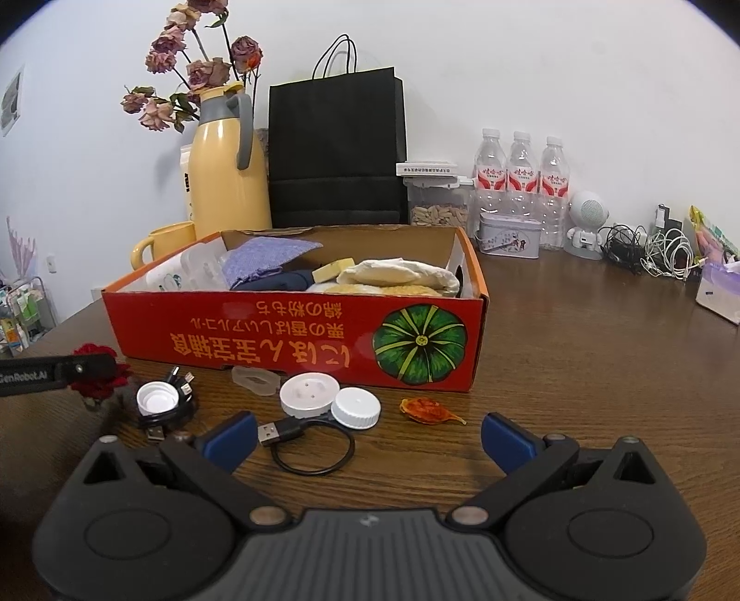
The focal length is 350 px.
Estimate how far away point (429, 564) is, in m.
0.044
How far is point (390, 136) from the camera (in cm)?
50.7
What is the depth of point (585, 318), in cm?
32.7
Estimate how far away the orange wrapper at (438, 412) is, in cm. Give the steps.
True span ≈ 3.9 cm
Edges: (399, 406), (461, 417)
Apparent span = √((461 − 399)² + (417 − 406)²) = 63 px
Distance = focal length × true span ÷ apparent span = 350 × 3.9 ÷ 63 = 21.7 cm
